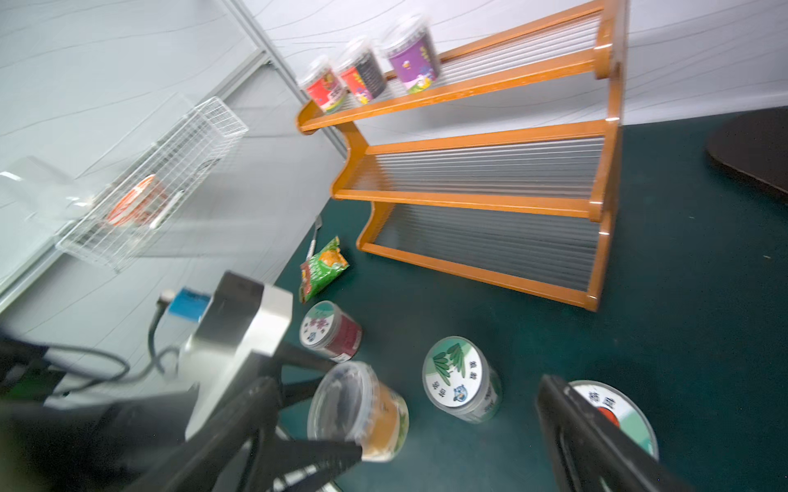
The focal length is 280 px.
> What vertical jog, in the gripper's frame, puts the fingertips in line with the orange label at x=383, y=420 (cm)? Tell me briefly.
Move 13.7cm down.
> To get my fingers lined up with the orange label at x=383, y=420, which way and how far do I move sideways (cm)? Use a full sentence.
I need to move sideways to line up with the orange label at x=383, y=420, and the move is 1.7cm to the left.
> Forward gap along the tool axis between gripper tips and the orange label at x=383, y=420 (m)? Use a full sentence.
The approach-axis offset between the TCP and the orange label at x=383, y=420 is 0.077m.
